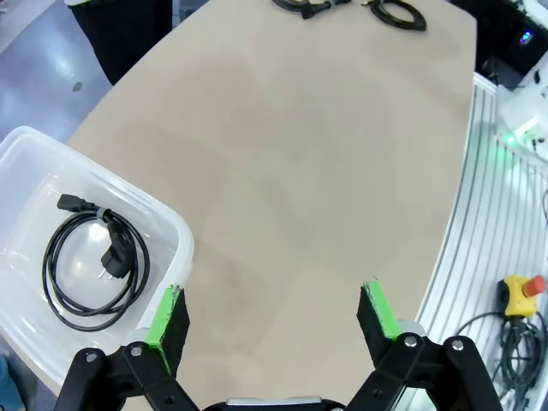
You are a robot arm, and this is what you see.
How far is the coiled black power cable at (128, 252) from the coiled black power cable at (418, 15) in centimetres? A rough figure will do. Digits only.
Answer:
76
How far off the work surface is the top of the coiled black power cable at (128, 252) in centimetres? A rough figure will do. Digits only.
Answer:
5
